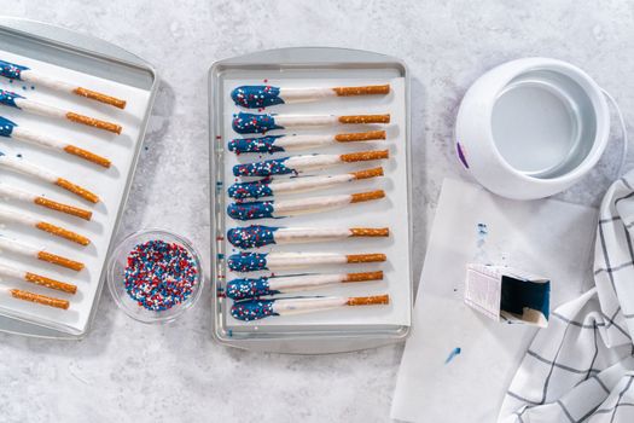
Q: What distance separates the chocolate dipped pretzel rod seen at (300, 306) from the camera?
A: 1.23 metres.
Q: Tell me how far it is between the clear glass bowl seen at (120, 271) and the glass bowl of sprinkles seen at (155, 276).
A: 0.04 metres.
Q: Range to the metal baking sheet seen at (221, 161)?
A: 1.24 metres.
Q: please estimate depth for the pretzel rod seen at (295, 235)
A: 1.23 metres.
